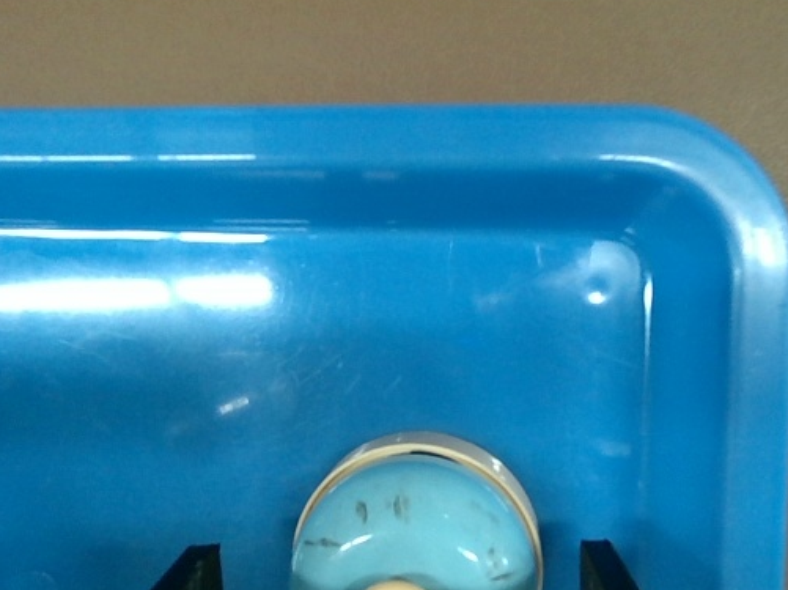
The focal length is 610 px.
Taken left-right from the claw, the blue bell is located 0.5 centimeters to the right.
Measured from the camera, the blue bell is 12.6 centimeters away.
